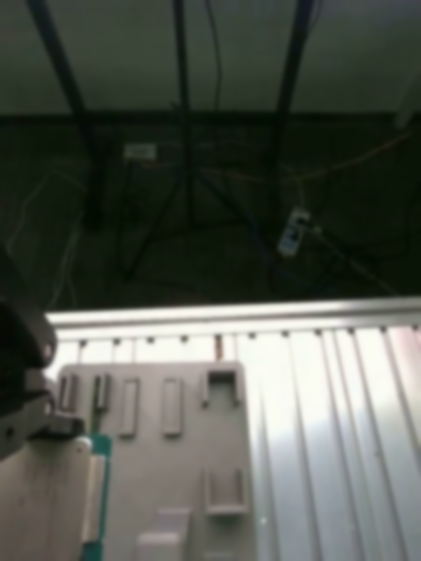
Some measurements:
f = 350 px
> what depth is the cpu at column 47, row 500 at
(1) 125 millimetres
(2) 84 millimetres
(1) 125 millimetres
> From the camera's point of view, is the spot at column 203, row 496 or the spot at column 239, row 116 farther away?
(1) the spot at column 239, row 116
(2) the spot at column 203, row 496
(1) the spot at column 239, row 116
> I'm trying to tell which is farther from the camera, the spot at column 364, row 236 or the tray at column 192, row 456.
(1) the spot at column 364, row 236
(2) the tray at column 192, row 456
(1) the spot at column 364, row 236
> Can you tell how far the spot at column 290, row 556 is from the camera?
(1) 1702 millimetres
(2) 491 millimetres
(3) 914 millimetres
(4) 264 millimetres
(4) 264 millimetres
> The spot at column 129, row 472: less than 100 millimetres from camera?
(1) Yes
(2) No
(2) No
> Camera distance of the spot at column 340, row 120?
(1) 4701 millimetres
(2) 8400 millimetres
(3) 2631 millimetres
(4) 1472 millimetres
(4) 1472 millimetres
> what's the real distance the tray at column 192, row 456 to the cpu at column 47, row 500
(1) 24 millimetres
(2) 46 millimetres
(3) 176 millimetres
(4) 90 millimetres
(3) 176 millimetres
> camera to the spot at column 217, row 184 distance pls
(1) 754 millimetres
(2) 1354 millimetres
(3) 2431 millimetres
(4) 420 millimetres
(2) 1354 millimetres
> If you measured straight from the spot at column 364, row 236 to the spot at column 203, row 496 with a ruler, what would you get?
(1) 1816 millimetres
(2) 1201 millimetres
(2) 1201 millimetres
